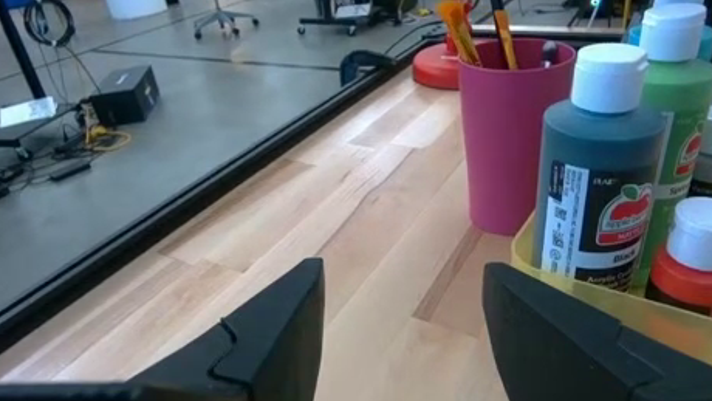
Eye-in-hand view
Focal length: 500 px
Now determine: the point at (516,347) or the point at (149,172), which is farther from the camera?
the point at (149,172)
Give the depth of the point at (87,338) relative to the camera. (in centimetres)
around 33.1 cm
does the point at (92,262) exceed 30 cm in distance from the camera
yep
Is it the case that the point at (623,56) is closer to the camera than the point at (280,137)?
yep
